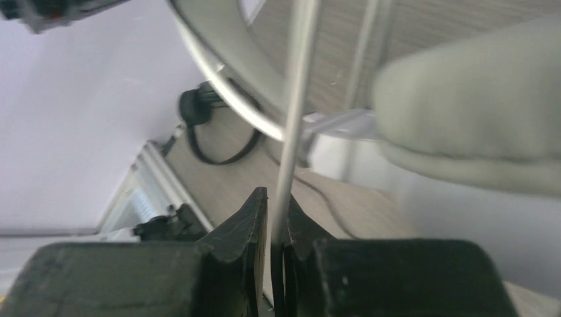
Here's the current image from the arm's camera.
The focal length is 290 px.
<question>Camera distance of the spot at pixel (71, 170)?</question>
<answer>604 mm</answer>
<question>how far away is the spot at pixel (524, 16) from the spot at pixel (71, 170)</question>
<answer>795 mm</answer>
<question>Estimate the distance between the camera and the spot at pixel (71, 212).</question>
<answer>664 mm</answer>
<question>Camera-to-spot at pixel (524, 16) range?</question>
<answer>326 mm</answer>
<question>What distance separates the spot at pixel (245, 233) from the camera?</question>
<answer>88 mm</answer>
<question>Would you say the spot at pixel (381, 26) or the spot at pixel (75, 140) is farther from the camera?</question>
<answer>the spot at pixel (75, 140)</answer>
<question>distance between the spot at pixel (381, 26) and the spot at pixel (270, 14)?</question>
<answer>225 mm</answer>
